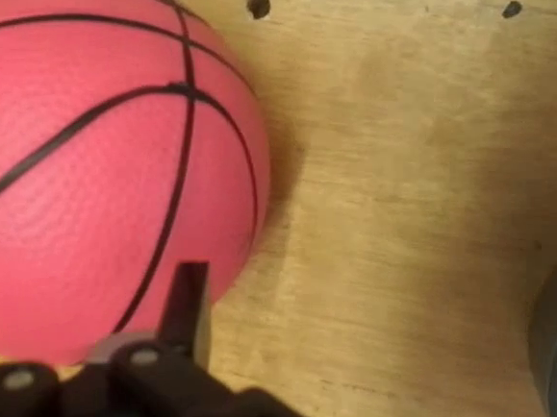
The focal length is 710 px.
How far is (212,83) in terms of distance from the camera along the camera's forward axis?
198 mm

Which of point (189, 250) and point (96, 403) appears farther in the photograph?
point (189, 250)

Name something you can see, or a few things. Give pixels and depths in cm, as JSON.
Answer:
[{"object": "basketball", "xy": [62, 158], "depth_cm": 17.7}]

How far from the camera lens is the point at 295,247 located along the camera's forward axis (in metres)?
0.268

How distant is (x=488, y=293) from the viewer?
253 millimetres

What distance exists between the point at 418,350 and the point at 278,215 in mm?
72

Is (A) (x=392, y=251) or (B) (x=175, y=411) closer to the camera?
(B) (x=175, y=411)

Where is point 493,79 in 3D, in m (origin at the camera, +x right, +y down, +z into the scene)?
(0.074, -0.045, 0.245)

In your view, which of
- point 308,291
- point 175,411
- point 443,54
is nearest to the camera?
point 175,411

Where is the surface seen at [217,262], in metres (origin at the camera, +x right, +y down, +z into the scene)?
(-0.018, 0.016, 0.207)

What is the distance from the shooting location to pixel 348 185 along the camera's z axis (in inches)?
10.26

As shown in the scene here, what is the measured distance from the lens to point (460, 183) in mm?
251

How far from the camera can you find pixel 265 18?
261 millimetres

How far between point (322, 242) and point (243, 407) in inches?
6.77

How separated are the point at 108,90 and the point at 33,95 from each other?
1.9 centimetres

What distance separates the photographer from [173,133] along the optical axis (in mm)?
187

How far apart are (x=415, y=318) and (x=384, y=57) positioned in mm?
96

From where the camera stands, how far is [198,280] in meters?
0.145
